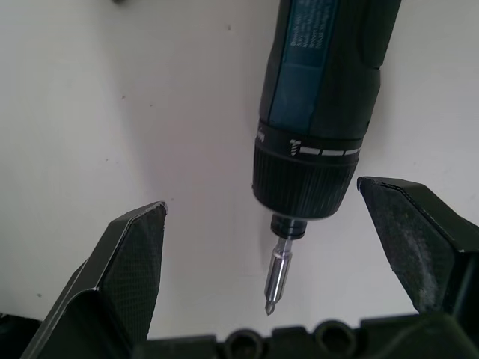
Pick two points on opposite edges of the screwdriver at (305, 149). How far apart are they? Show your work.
True size ≈ 3.8 cm
Edges: (256, 138), (356, 162)
Size in pixels = √((356 - 256)² + (162 - 138)²) = 103 px
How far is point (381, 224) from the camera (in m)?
0.095
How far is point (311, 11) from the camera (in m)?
0.091
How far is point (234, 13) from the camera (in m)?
0.123
